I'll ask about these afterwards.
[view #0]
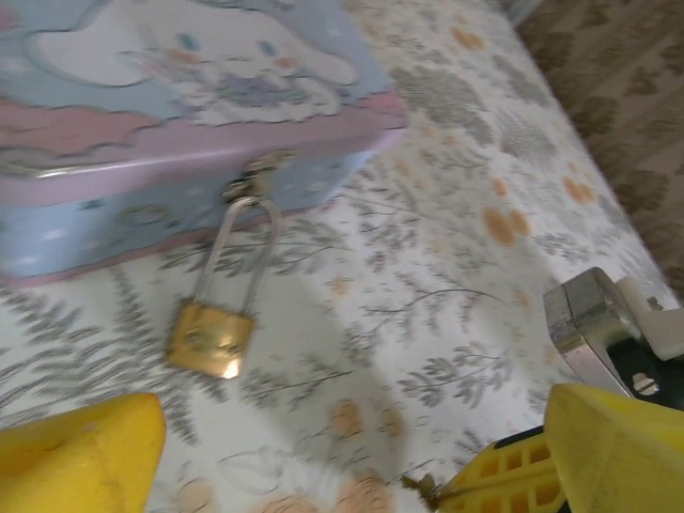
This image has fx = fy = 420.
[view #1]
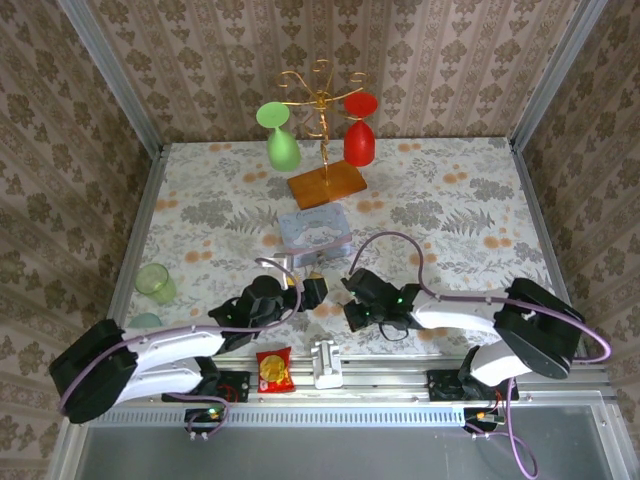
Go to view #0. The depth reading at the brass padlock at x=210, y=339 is 15.9cm.
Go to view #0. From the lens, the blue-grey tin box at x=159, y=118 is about 12.3cm away.
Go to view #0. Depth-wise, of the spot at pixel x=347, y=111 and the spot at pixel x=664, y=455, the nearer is the spot at pixel x=664, y=455.
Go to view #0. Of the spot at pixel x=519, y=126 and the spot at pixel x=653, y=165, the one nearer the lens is the spot at pixel x=519, y=126.
